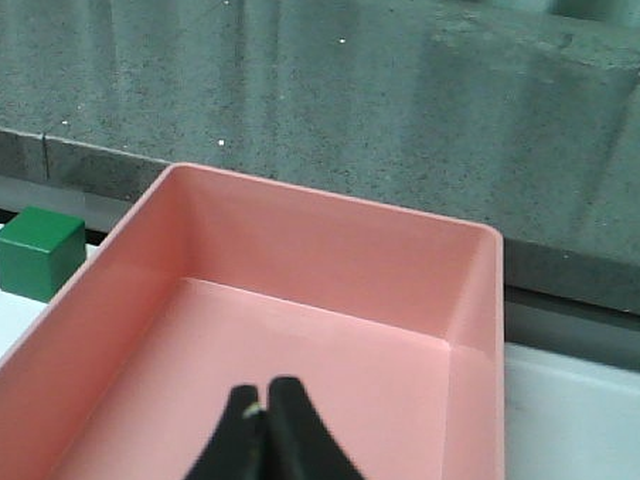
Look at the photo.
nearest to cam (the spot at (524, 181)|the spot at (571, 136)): spot at (524, 181)
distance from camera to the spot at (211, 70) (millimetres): 677
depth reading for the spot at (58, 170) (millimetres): 532
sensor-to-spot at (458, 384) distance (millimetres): 447
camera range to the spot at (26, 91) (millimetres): 579
